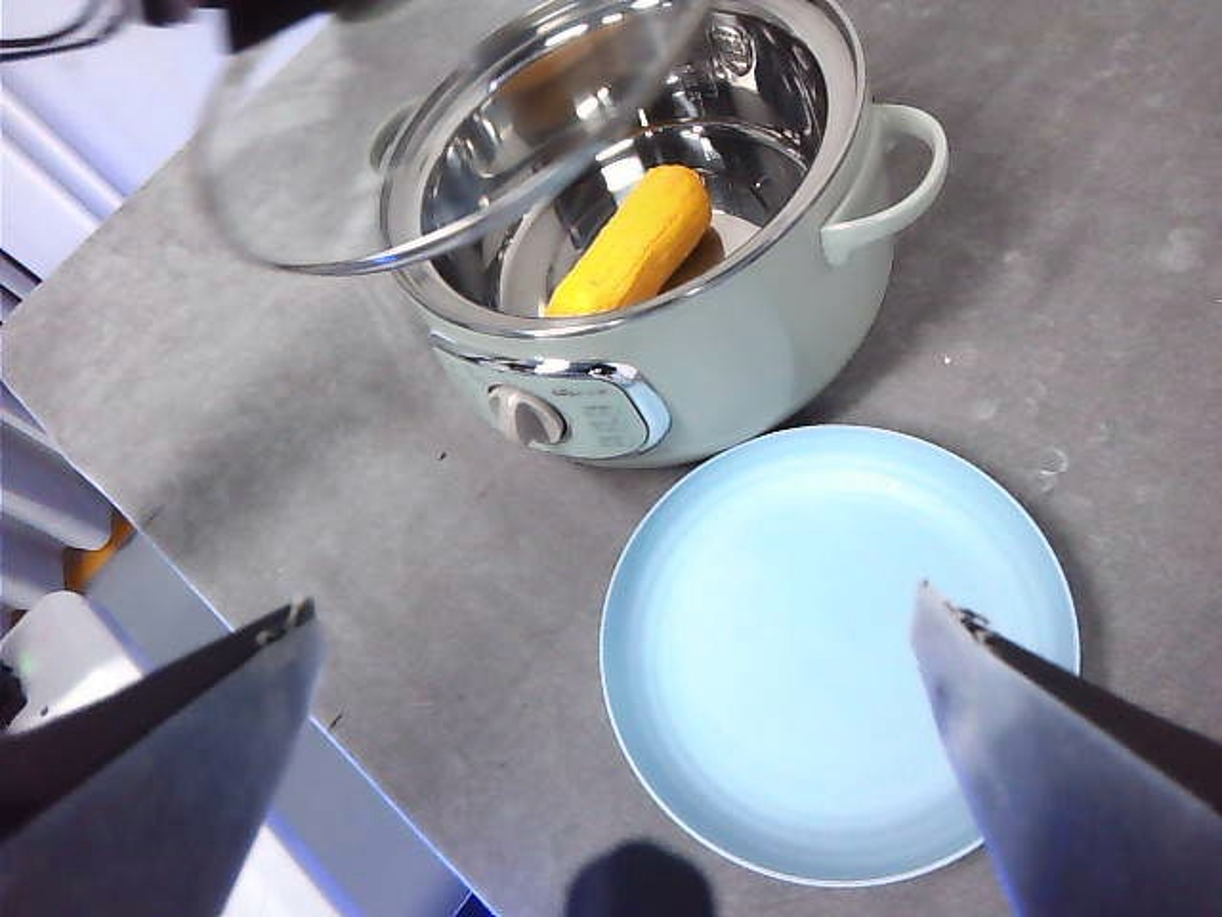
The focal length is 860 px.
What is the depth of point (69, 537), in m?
1.540
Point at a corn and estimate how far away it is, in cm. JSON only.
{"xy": [663, 218], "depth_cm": 43.4}
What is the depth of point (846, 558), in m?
0.401
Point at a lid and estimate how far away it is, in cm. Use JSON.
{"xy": [294, 157], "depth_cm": 72.5}
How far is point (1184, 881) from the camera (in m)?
0.081
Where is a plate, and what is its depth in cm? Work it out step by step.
Position in the image: (766, 696)
Edges: (714, 850), (941, 449)
Span in the image = √((941 − 714)² + (850 − 449)²) = 461 px
Real span ≈ 20.0 cm
Depth = focal length × real span / span in the image = 860 × 20.0 / 461 = 37.3 cm
